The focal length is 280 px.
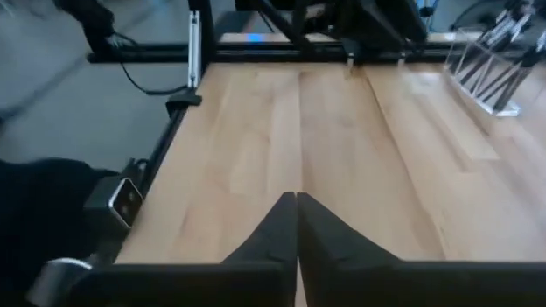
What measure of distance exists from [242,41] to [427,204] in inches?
22.22

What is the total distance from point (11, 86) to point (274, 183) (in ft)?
9.661

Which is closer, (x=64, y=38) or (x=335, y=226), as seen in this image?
(x=335, y=226)

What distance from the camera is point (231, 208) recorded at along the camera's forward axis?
337 mm

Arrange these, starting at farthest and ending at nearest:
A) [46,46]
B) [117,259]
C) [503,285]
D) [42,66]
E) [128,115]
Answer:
[46,46] > [42,66] > [128,115] > [117,259] > [503,285]

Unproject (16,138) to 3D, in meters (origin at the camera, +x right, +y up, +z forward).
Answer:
(-1.631, 0.095, 1.763)

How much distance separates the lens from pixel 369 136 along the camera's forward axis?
17.05 inches

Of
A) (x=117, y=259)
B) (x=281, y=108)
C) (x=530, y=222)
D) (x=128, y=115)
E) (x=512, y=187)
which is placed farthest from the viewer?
(x=128, y=115)

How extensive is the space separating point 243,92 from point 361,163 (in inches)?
10.43

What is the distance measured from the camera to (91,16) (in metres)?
0.569

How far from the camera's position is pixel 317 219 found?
0.266ft

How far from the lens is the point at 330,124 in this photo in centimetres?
45.6

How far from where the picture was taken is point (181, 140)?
433 mm

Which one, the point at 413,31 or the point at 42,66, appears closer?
the point at 413,31

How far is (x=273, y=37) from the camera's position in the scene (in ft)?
2.282

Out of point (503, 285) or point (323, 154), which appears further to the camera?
point (323, 154)

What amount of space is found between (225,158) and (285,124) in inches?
4.64

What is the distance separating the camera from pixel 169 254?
0.294 metres

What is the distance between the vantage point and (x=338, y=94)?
52.1 centimetres

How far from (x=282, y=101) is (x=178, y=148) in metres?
0.198

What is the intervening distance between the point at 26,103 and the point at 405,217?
2687 mm

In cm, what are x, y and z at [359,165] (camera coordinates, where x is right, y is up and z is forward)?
(11.7, -1.7, 38.5)

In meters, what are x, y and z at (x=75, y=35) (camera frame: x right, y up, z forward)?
(-2.225, 1.333, 3.150)
